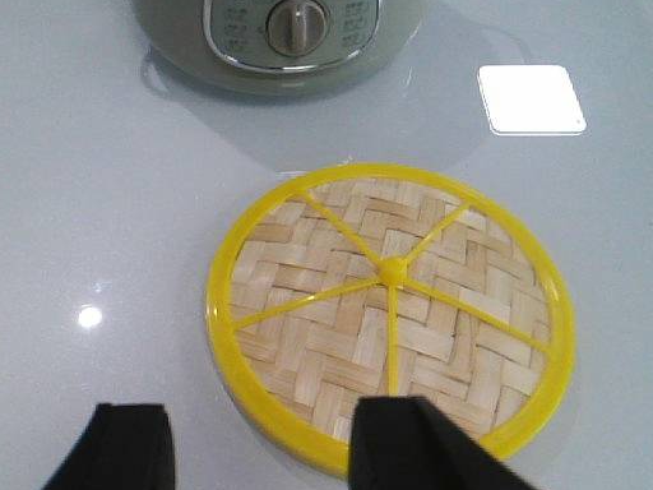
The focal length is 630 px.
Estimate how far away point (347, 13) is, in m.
0.42
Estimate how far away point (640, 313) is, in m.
0.40
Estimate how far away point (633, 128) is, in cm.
49.2
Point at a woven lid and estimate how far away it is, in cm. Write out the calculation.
Location: (370, 278)
Edge pixels: (210, 334), (565, 295)
Size in the image = √((565 − 210)² + (334 − 295)²) = 357 px
Physical size ≈ 21.8 cm
Depth = focal length × physical size ÷ size in the image = 630 × 21.8 ÷ 357 = 38.5 cm
